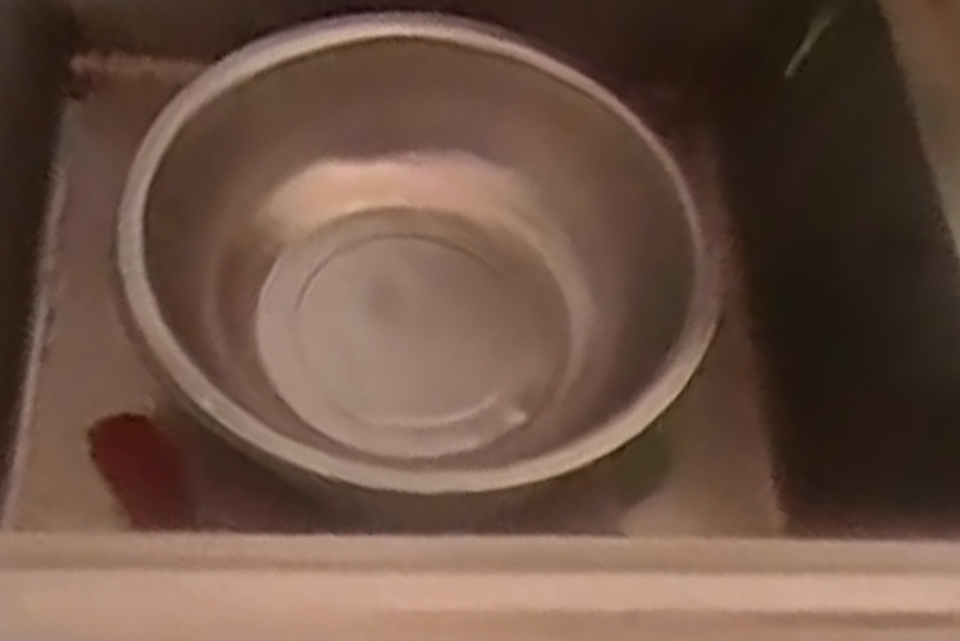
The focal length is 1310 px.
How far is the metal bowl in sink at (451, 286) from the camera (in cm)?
79.5
